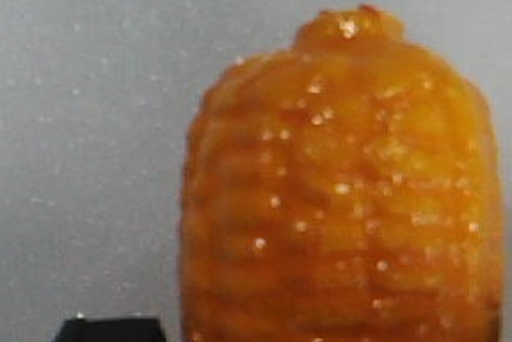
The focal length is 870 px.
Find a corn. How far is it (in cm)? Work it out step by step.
Pixel: (344, 225)
Edge pixels: (184, 301), (498, 301)
Span in pixels = 498 - 184 = 314 px
Real span ≈ 3.8 cm
Distance from the camera = focal length · real span / span in pixels = 870 · 3.8 / 314 = 10.5 cm
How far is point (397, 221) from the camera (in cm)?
10.1
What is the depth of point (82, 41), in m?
0.153
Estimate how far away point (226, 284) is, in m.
0.104
